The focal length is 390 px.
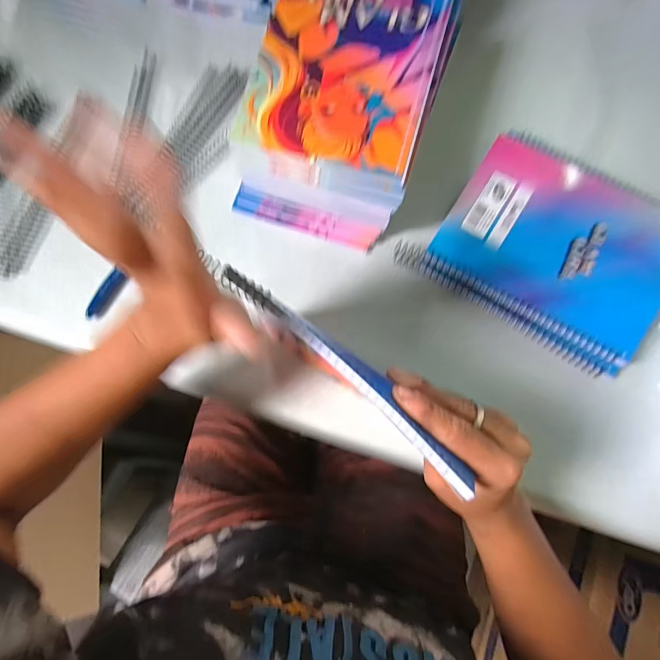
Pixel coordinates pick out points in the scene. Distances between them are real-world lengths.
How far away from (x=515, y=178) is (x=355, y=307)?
190 millimetres

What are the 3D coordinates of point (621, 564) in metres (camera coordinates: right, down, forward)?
(0.457, 0.379, 0.621)

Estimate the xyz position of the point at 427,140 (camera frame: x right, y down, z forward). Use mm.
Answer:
(99, -195, 459)

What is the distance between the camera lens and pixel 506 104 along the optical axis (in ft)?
1.552

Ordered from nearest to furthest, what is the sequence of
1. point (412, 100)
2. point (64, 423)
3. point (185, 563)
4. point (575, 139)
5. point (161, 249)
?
point (161, 249) → point (64, 423) → point (412, 100) → point (185, 563) → point (575, 139)

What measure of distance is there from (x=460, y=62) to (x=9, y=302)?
0.548 m

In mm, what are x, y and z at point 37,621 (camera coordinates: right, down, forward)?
(-161, 160, 178)

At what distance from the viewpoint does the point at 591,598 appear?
62.2cm

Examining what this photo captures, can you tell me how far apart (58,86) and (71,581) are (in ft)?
2.059

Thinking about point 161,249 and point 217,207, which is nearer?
point 161,249

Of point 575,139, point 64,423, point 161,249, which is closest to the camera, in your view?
point 161,249

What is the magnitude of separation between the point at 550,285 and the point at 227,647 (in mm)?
377

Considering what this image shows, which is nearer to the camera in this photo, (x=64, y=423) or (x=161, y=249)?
(x=161, y=249)

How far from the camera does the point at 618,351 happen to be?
1.187ft

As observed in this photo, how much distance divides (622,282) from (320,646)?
0.380m

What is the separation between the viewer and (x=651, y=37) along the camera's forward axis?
0.491m

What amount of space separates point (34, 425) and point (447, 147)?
1.512 feet

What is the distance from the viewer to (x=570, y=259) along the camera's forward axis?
15.21 inches

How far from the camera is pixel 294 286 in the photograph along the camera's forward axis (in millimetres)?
393

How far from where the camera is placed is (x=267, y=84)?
0.351 m

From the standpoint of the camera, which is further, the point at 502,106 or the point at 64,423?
the point at 502,106

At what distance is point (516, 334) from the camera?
37.8 cm

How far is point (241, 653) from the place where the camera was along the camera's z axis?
0.189m
